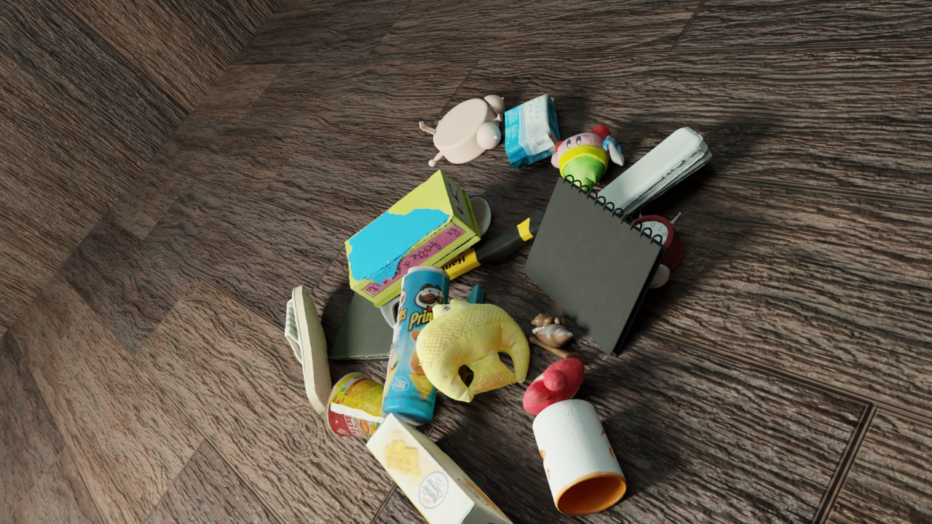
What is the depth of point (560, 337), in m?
0.896
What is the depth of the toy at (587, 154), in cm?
106.1
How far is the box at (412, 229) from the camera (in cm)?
109.3
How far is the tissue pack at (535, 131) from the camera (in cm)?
119.8
